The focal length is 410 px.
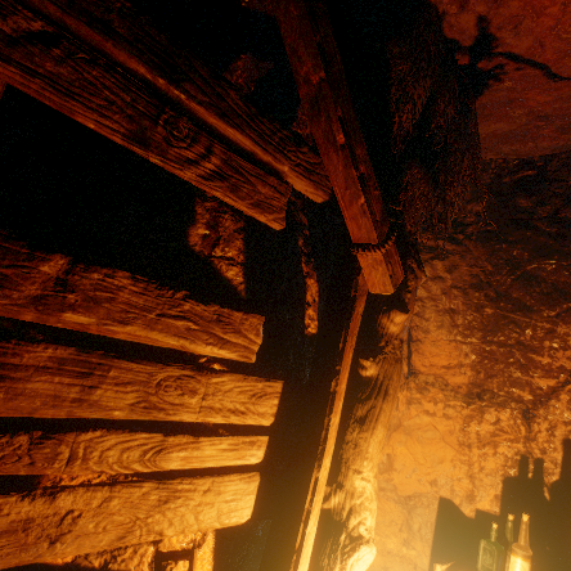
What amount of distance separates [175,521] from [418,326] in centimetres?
283

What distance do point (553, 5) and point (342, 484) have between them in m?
3.05

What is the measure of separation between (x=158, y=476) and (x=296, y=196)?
198 cm

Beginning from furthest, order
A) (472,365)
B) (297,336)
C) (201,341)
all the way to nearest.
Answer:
(472,365)
(297,336)
(201,341)

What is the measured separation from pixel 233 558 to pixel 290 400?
85 centimetres

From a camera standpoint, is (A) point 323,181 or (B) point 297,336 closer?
(A) point 323,181

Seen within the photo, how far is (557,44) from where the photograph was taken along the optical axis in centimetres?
256

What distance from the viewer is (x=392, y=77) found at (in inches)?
93.9

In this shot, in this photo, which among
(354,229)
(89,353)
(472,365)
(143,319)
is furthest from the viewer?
(472,365)

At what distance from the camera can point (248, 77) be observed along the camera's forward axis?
8.22 feet

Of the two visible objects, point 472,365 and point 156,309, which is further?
point 472,365

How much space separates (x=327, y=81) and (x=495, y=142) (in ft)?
8.79

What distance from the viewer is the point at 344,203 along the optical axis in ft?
7.09

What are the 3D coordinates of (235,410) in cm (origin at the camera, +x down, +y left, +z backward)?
(61, 24, -204)

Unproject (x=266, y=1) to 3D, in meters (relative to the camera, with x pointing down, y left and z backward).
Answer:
(-1.51, 0.10, -2.16)

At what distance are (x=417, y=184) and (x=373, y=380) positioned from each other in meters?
1.31

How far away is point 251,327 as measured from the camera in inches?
80.9

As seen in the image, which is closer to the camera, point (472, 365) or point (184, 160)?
point (184, 160)

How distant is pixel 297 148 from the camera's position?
222 centimetres

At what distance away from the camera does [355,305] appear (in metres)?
2.34

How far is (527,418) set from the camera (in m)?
3.38

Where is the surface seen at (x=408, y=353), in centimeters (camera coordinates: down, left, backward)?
(63, -116, -384)

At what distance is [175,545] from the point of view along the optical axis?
205 centimetres
